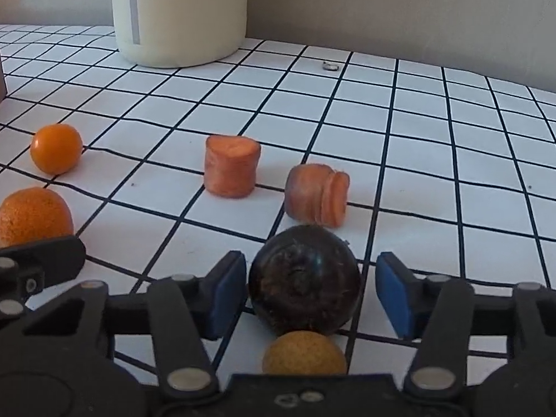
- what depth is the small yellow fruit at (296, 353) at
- 125 millimetres
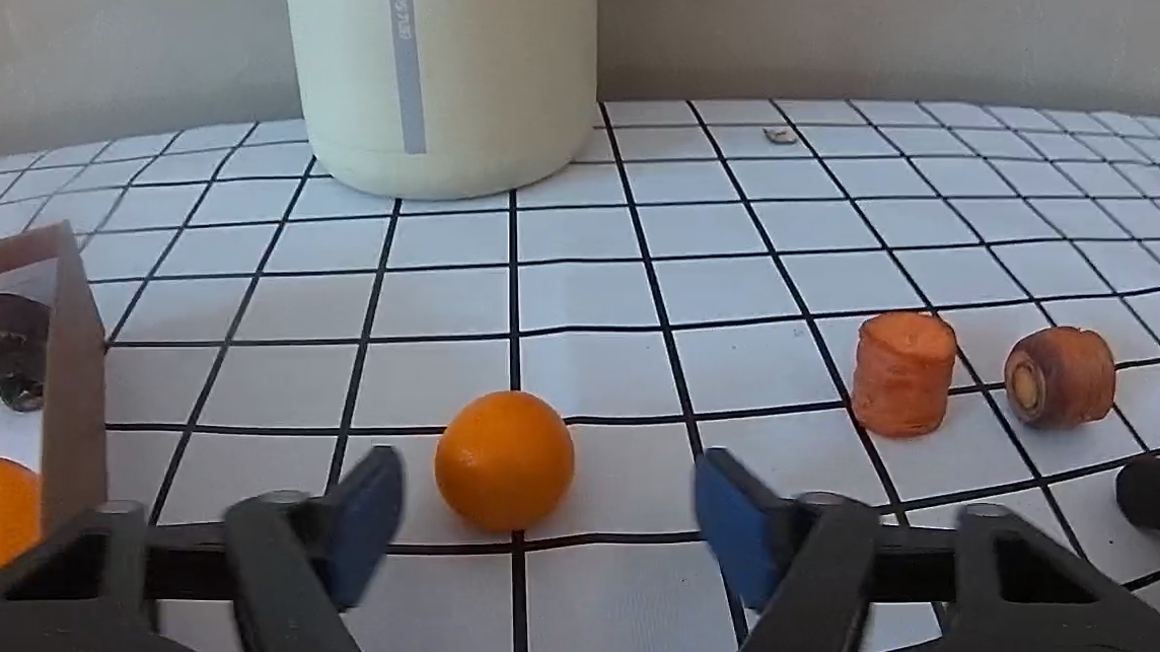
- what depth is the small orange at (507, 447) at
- 162 millimetres
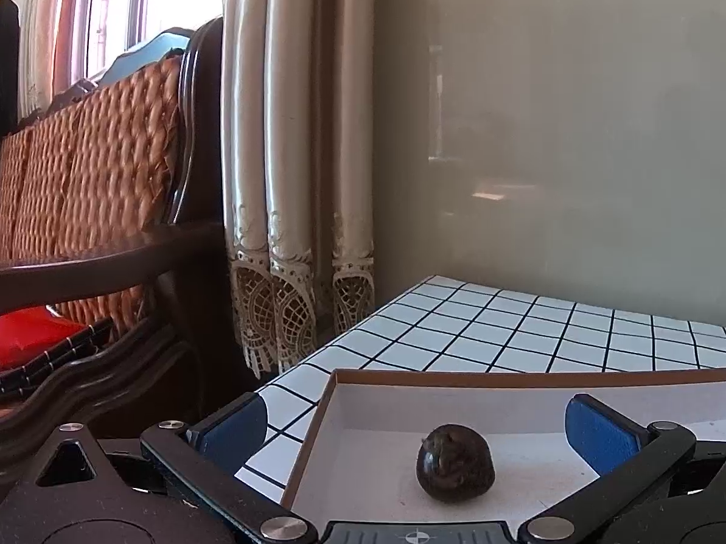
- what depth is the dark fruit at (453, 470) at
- 233 millimetres
